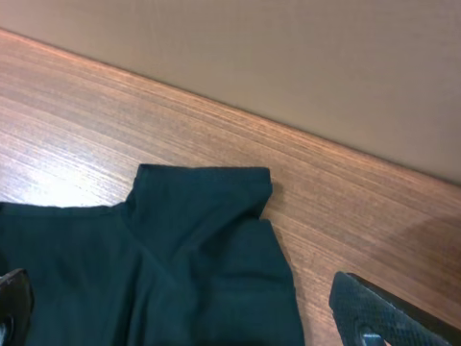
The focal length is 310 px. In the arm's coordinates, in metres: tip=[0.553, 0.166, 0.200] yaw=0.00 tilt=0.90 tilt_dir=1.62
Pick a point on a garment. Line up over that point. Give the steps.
Garment: at (157, 269)
Where the gripper would land: (203, 315)
Offset right in the image ≈ -0.044 m
Offset up in the image ≈ 0.040 m
Image right, in the arm's axes = (cos(yaw), sin(yaw)) = (cos(0.00), sin(0.00)) = (1.000, 0.000)
Image up, in the arm's axes = (-sin(yaw), cos(yaw)) = (0.000, 1.000)
Move = offset right · image right + offset up · image up = -0.044 · (1.000, 0.000) + 0.040 · (0.000, 1.000) = (-0.044, 0.040) m
Target = tip + move = (0.553, 0.166) + (-0.044, 0.040) = (0.509, 0.206) m
Length of the move = √((-0.044)² + 0.040²) = 0.059 m
Already lined up (within 0.02 m)? 0.059 ≥ 0.02, so no
